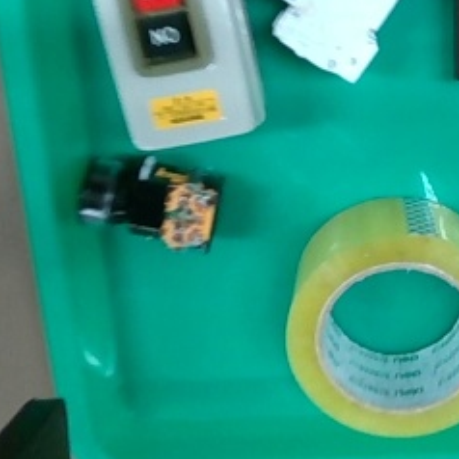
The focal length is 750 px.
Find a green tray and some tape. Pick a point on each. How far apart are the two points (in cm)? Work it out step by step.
Green tray: pixel (168, 355), depth ≈ 41.3 cm
Tape: pixel (396, 394), depth ≈ 38.0 cm
Difference in the image plane ≈ 12.4 cm
Depth difference = 41.3 - 38.0 = 3.3 cm
Total distance = √(difference in the image plane² + depth difference²) = √(12.4² + 3.3²) = 12.8 cm
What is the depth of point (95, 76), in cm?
36.8
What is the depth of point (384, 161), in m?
0.383
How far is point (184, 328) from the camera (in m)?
0.409
